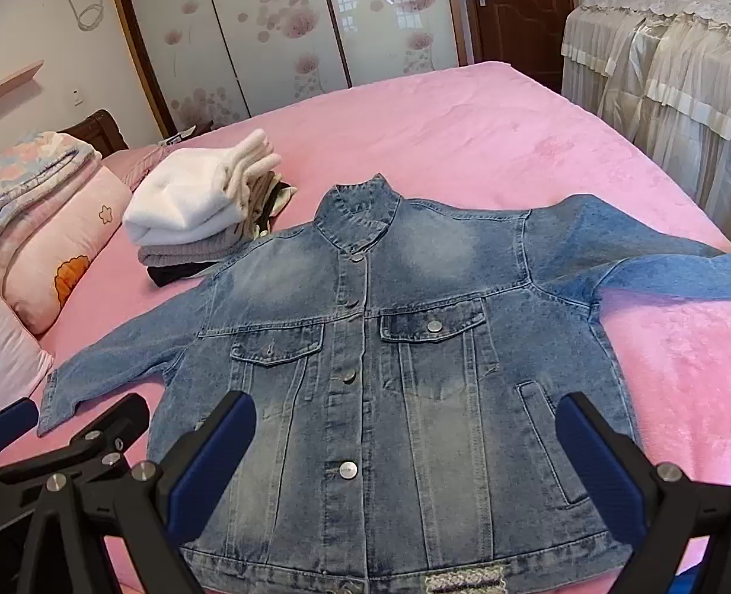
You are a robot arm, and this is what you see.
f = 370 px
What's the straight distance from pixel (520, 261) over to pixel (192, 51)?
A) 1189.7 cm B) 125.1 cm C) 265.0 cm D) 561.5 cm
C
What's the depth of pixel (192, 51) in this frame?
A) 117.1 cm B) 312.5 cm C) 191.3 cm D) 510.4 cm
C
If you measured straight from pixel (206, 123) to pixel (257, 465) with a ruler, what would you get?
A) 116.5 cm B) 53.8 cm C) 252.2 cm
C
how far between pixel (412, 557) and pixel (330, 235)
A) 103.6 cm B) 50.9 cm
B
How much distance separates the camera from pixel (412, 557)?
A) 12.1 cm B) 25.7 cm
B
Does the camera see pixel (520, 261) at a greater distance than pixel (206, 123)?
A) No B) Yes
A
